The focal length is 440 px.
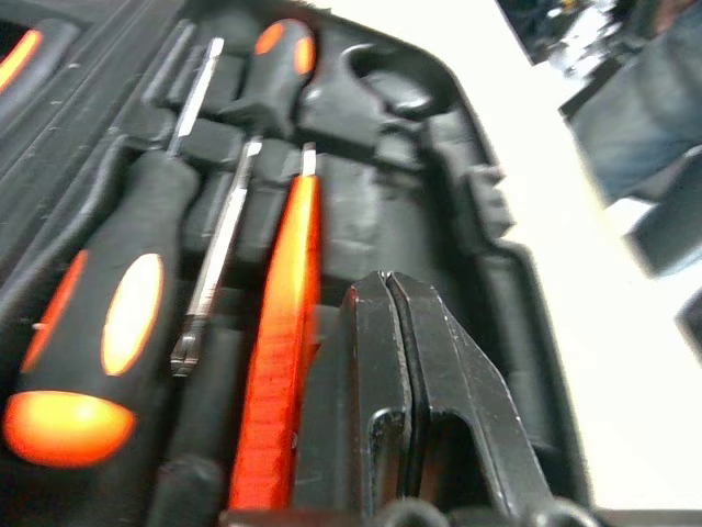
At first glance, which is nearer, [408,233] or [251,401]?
[251,401]

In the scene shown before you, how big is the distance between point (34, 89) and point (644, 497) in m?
0.219

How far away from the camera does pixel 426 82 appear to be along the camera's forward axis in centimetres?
22.4

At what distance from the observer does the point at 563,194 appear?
0.239 meters

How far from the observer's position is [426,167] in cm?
18.3

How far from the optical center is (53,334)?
0.084 meters

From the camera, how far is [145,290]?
95 millimetres

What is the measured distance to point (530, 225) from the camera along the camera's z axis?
208mm

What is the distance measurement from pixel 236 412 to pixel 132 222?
0.175ft

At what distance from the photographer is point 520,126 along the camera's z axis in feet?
0.903

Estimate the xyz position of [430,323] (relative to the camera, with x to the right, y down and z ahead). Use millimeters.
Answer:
(12, 10, 72)

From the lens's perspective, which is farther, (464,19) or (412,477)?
(464,19)

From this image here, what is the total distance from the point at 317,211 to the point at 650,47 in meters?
0.897

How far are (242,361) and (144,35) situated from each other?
12.6cm

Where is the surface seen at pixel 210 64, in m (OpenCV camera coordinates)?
(-0.058, -0.079, 0.169)

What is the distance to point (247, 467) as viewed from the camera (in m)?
0.082

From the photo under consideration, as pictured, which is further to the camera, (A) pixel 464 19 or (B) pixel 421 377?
(A) pixel 464 19
